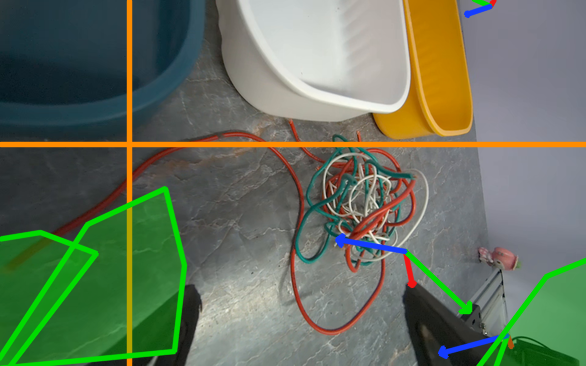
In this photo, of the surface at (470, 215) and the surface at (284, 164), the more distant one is the surface at (470, 215).
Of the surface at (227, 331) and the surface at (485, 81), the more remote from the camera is the surface at (485, 81).
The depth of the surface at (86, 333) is 10.4 centimeters.
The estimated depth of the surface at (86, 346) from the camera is 10.4 centimeters.
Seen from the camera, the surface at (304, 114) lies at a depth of 16.2 centimeters.
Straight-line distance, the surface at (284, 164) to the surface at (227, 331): 12.2 centimeters.
